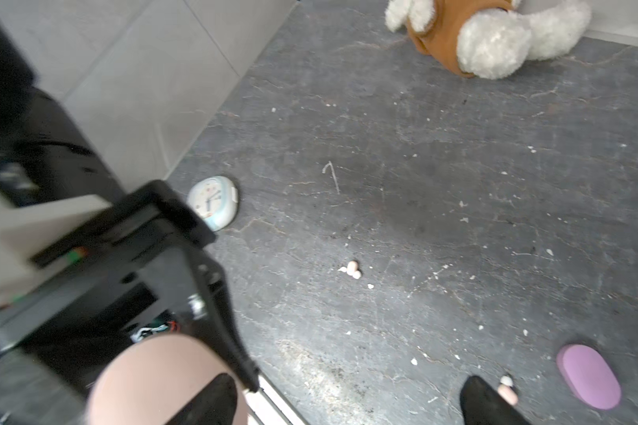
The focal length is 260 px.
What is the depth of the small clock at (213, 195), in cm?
52.0
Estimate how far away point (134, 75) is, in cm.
55.1
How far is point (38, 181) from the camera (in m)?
0.129
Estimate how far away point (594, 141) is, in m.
0.377
